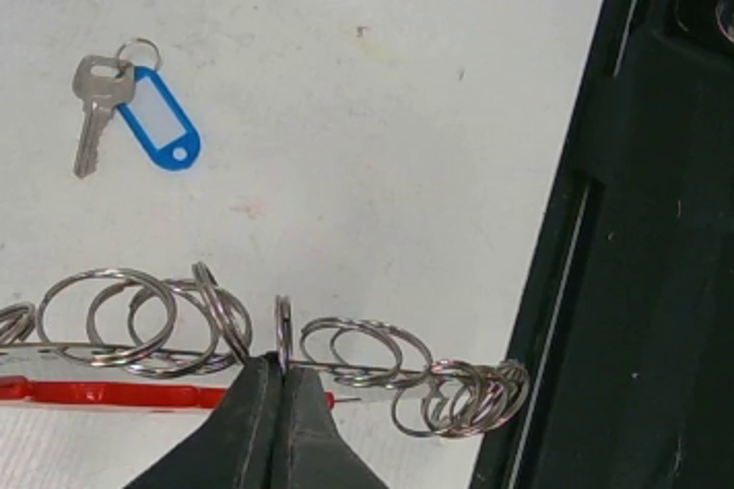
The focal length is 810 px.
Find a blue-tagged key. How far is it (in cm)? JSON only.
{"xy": [165, 135], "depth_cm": 33.4}
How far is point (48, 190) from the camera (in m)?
0.320
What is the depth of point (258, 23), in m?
0.355
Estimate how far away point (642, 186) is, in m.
0.379
